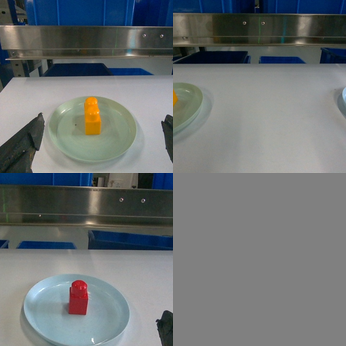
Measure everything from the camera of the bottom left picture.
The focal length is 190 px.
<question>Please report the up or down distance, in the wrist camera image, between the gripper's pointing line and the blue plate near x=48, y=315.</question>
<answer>down 0.167 m</answer>
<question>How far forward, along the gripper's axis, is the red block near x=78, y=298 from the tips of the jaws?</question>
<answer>about 0.177 m</answer>
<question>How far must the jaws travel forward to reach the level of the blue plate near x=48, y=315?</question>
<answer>about 0.174 m</answer>
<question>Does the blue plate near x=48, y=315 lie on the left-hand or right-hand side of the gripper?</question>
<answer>left</answer>
